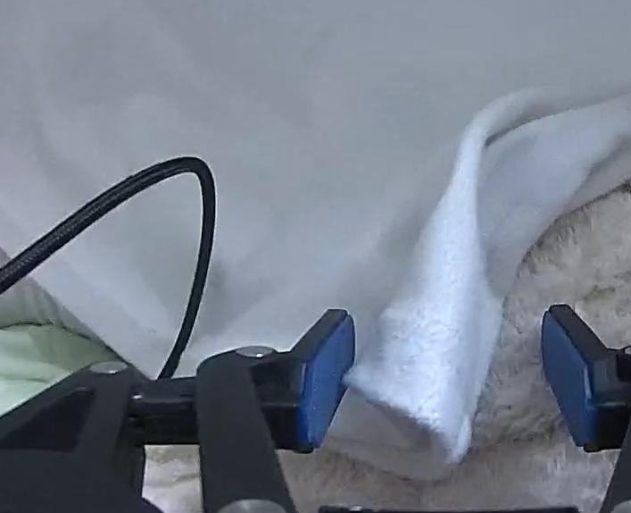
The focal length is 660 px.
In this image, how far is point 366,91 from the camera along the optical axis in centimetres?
31.8

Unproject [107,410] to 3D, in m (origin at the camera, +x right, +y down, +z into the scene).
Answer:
(-0.029, 0.021, 0.085)

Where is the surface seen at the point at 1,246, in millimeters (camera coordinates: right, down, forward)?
(-155, 0, 299)

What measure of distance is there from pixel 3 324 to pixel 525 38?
30.9cm

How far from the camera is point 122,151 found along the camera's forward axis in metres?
0.299

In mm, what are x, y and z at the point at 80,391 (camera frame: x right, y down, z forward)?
(-34, 20, 90)

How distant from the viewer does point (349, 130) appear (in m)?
0.308

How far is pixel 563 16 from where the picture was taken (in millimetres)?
321

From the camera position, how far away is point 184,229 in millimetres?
285

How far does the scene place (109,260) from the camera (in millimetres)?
287

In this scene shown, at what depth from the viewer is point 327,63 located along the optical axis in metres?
0.329

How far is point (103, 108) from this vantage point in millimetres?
307

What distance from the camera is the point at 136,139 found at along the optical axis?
30.2 cm

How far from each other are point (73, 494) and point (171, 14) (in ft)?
1.041
